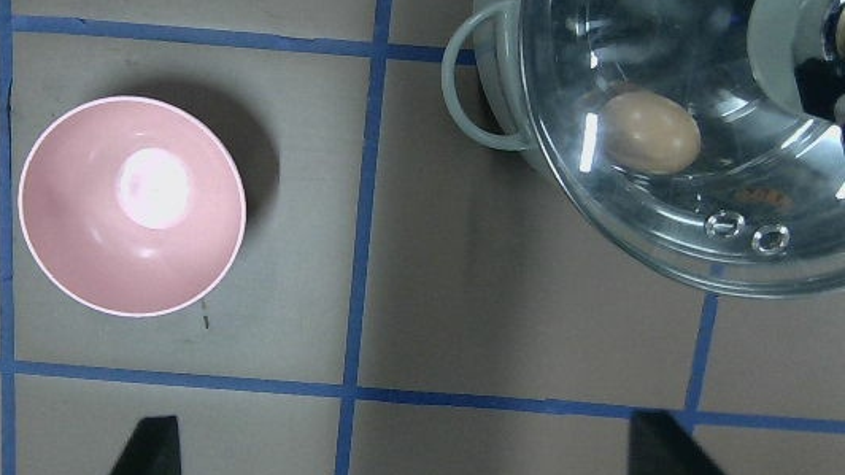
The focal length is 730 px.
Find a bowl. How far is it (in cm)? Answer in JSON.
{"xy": [131, 188], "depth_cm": 47.9}
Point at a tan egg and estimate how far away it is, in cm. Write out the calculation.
Pixel: (648, 132)
Opposite edges: (650, 92), (650, 172)
Size in pixels = 172 - 92 = 80 px
Actual size ≈ 4.4 cm
Distance = focal length × actual size / size in pixels = 730 × 4.4 / 80 = 40.2 cm
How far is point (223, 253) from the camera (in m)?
0.450
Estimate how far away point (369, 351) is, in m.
0.506
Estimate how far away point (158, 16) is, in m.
0.465
